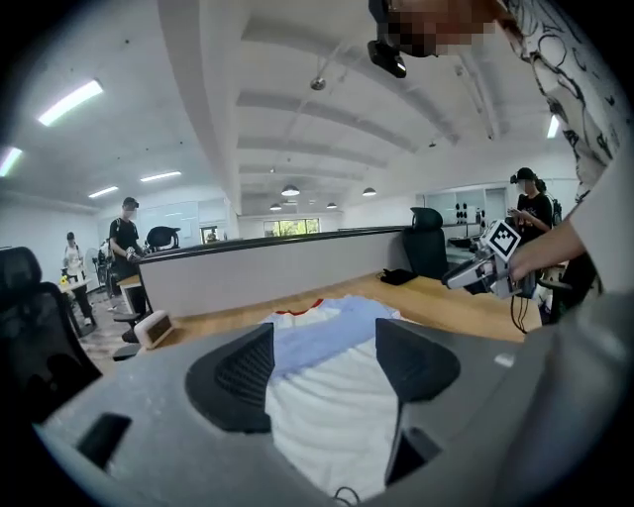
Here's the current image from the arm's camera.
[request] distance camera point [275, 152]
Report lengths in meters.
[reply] From the viewpoint of this photo, point [275, 152] is 3.926 meters away.
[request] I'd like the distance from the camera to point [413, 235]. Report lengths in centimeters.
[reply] From the viewpoint of this photo, point [413, 235] is 89.8 centimeters away.
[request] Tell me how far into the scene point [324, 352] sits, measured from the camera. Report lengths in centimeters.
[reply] Measured from the camera, point [324, 352] is 30.1 centimeters away.
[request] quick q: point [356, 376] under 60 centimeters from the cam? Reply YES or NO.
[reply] YES
